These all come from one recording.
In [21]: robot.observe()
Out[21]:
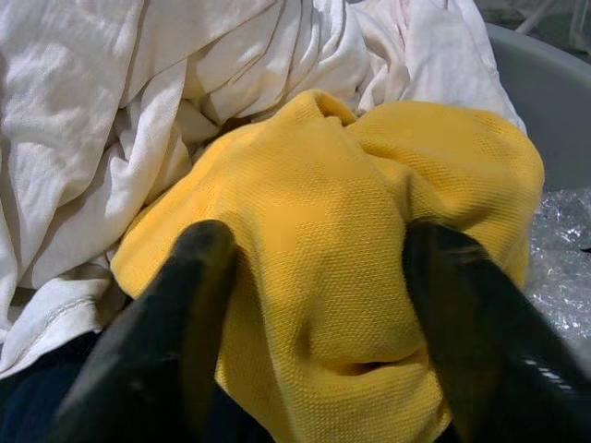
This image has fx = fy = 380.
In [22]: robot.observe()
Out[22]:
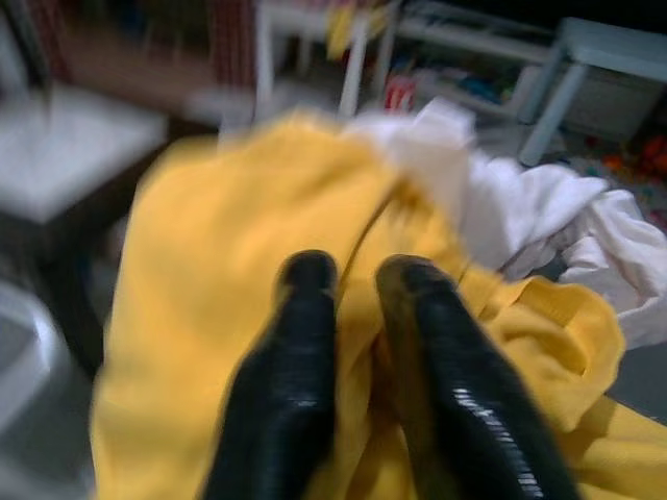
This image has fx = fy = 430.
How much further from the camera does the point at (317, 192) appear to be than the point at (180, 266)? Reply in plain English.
From the viewpoint, the point at (317, 192) is farther than the point at (180, 266) by approximately 1.5 in.
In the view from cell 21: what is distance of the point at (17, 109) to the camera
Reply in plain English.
From where the picture was taken, the point at (17, 109) is about 5.2 in away.
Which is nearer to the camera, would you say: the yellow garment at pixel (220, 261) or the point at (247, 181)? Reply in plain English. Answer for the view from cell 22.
Of the point at (247, 181) and the yellow garment at pixel (220, 261), the one nearer the lens is the yellow garment at pixel (220, 261).
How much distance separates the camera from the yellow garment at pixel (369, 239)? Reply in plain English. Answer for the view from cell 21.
The yellow garment at pixel (369, 239) is at a depth of 3.4 in.
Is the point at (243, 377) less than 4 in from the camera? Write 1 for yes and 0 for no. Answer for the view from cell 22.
1
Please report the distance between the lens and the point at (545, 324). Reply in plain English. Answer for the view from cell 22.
From the lens, the point at (545, 324) is about 8.0 in away.
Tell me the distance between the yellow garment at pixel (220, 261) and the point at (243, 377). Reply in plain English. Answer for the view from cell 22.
The direct distance between the yellow garment at pixel (220, 261) and the point at (243, 377) works out to 3.1 in.
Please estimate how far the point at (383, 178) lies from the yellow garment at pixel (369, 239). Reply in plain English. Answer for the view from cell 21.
The distance from the point at (383, 178) to the yellow garment at pixel (369, 239) is 0.8 in.
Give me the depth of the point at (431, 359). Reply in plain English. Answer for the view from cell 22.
From where the picture was taken, the point at (431, 359) is about 2.6 in away.
